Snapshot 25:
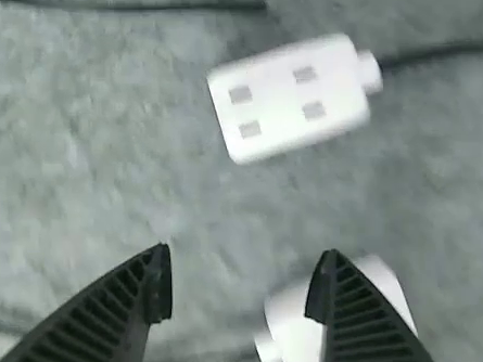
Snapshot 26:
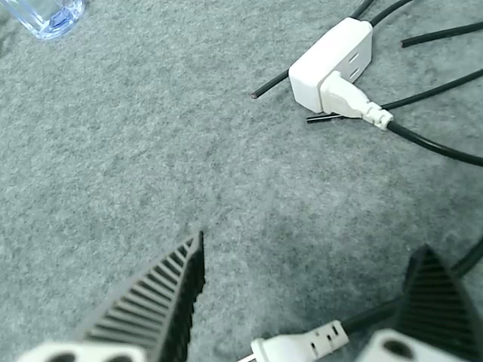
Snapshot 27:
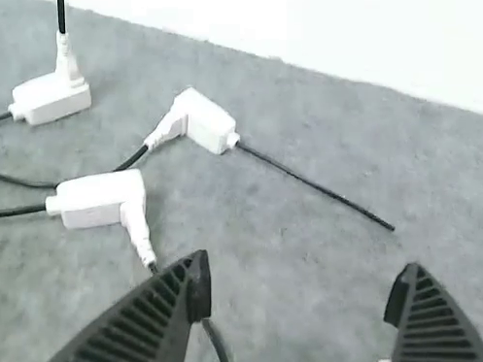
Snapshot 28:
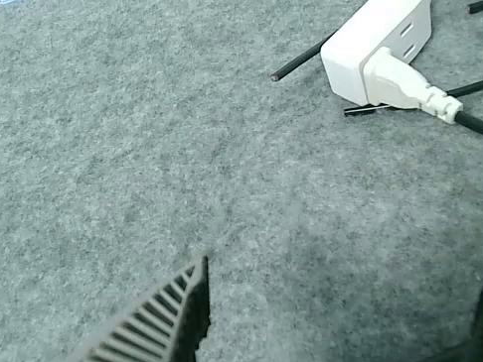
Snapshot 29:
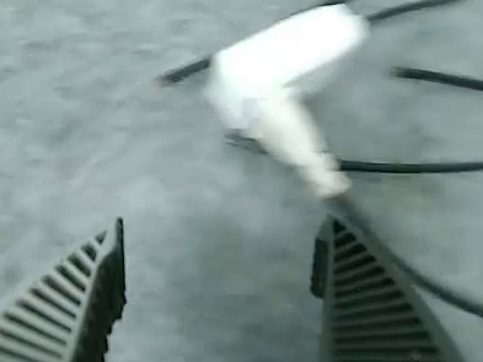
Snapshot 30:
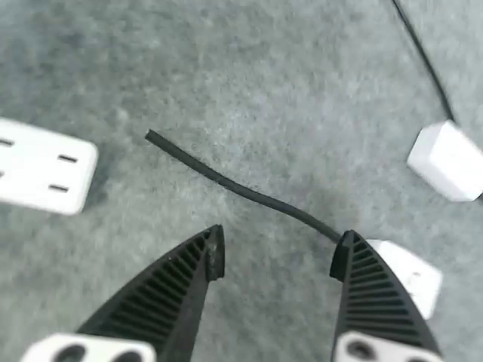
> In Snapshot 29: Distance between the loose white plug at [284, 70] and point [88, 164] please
2.7 inches.
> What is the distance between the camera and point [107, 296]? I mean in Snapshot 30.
6.0 inches.
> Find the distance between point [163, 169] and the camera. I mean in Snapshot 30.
6.5 inches.
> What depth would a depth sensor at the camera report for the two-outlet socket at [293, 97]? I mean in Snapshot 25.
6.8 inches.
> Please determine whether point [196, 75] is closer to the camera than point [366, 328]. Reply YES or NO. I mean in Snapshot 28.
NO.
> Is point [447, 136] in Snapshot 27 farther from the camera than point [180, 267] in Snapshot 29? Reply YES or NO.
YES.
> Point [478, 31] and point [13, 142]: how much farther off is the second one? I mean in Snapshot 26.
2.7 inches.
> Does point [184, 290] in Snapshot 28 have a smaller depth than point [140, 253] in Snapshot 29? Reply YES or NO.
YES.
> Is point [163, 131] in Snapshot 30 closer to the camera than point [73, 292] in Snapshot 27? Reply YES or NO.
YES.
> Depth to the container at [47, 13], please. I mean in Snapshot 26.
10.6 inches.
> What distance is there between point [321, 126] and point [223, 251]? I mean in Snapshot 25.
2.5 inches.
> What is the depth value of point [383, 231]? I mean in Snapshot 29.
7.1 inches.
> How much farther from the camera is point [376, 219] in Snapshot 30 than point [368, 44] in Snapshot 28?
2.0 inches.
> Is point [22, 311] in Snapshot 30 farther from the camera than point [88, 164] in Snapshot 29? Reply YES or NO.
NO.
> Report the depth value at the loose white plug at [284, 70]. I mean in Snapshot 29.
6.3 inches.
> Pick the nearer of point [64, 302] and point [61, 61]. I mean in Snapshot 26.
Point [64, 302].
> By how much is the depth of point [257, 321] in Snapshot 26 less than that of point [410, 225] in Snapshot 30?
2.8 inches.
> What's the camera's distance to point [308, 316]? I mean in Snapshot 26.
5.7 inches.
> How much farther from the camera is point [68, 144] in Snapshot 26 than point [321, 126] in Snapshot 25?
1.9 inches.
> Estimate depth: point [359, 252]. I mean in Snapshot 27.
11.1 inches.
